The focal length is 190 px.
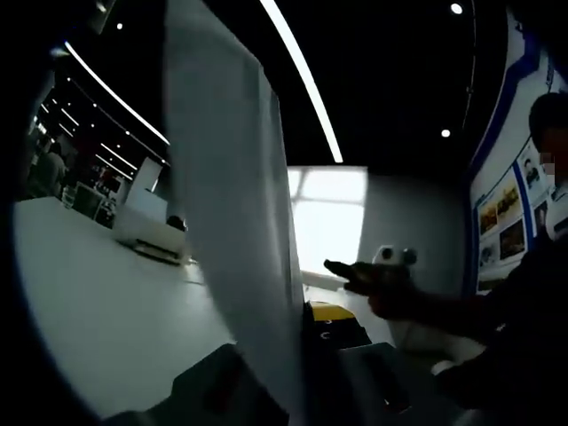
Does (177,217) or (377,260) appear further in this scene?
(177,217)

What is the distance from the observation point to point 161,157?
407.2 cm

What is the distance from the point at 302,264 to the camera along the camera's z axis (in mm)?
2602

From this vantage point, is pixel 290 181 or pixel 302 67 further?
pixel 290 181

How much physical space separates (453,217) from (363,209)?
1.387 m

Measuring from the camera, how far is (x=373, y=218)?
97.67 inches

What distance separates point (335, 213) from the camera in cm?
273.1

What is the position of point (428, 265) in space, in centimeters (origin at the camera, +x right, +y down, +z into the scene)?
(164.4, 67.5, 192.1)

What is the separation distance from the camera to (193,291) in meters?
0.386

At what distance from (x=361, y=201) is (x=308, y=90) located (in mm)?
1701

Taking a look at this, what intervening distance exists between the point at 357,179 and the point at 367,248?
3.578ft

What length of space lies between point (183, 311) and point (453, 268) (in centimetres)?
270.7

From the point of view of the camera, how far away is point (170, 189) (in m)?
4.788

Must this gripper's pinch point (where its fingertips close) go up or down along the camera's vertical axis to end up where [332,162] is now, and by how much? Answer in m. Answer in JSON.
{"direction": "up", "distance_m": 0.911}

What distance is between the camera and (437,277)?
1808mm

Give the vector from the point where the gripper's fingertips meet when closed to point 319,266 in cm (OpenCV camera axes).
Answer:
(27.7, 68.6, 237.4)

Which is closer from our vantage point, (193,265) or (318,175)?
(193,265)

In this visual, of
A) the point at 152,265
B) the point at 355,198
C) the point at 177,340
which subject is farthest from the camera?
the point at 355,198

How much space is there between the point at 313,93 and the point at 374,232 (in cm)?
188.6

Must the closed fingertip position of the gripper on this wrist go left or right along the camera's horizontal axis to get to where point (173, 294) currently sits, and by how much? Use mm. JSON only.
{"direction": "left", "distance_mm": 262}

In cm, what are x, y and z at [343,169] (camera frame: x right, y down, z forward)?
(71.2, -72.9, 299.1)

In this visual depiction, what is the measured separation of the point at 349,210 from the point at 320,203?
463 mm

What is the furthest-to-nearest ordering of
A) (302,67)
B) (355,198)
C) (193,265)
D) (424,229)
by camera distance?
1. (355,198)
2. (424,229)
3. (302,67)
4. (193,265)

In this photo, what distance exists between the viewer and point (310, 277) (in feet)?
8.153

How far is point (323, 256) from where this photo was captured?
2534 mm

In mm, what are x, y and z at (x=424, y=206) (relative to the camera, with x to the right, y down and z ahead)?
(1767, -96, 2231)

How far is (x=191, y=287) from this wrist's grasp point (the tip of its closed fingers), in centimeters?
43.2
